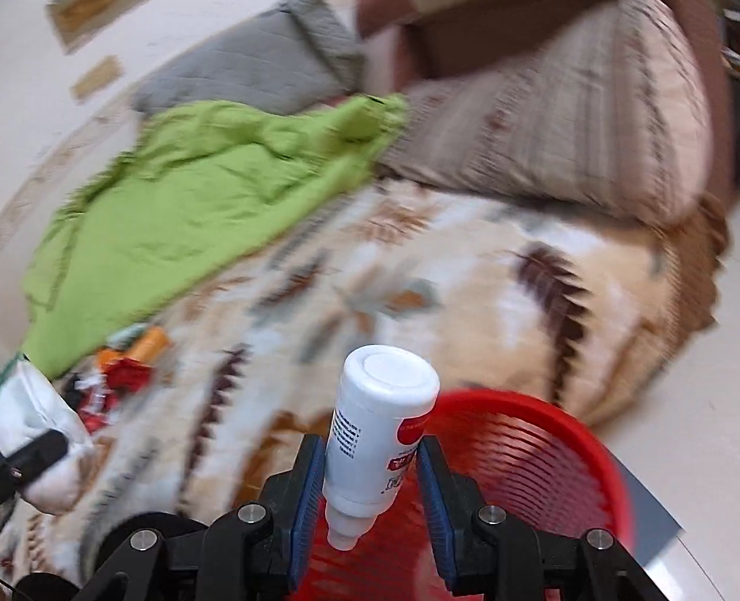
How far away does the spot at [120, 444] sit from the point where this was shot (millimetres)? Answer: 374 millimetres
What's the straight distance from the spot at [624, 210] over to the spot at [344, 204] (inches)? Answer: 20 inches
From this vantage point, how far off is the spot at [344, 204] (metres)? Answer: 0.70 metres
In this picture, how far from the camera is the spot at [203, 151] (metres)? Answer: 0.81 metres
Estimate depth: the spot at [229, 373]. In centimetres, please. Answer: 39 centimetres
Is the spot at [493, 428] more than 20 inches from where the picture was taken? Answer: no
